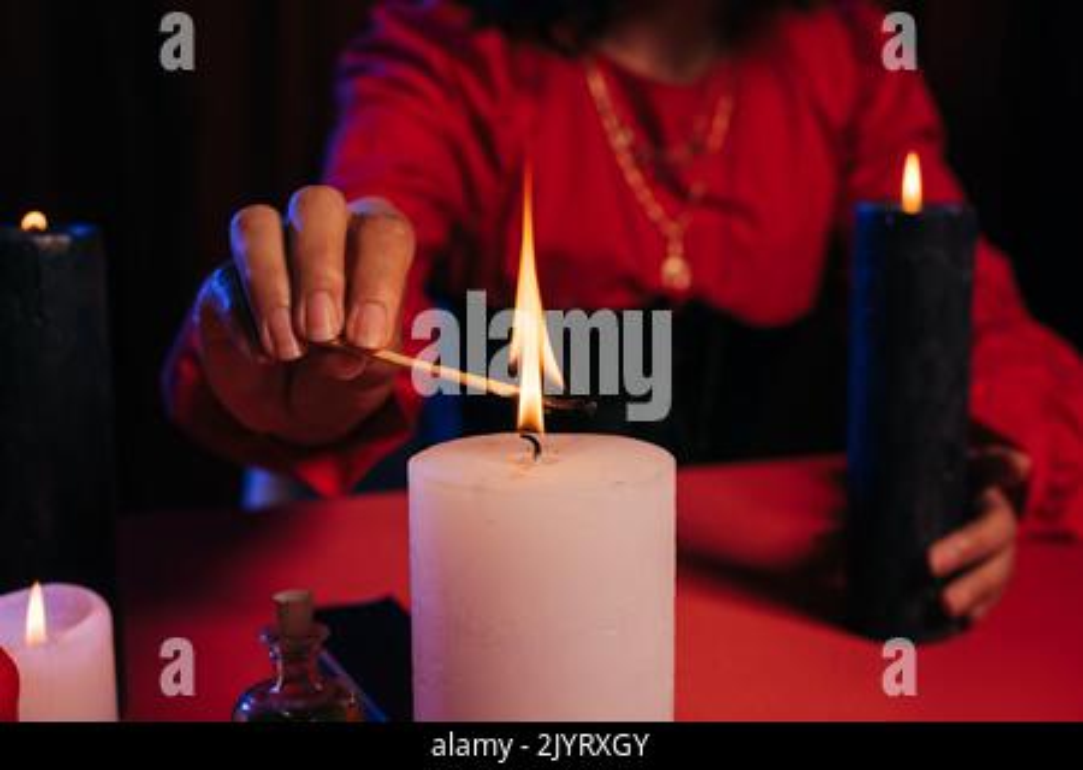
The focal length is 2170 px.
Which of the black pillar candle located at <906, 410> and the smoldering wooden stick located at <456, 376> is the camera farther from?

The black pillar candle.

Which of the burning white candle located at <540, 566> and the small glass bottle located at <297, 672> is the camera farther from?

The small glass bottle.

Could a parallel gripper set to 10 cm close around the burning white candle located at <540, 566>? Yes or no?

Yes.

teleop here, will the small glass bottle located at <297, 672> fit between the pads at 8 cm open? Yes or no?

Yes.

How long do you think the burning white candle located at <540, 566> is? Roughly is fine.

~14 cm.

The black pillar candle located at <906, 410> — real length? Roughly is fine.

~18 cm.

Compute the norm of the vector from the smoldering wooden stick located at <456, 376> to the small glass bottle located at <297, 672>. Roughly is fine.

~12 cm.

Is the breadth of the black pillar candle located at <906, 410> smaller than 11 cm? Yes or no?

Yes.

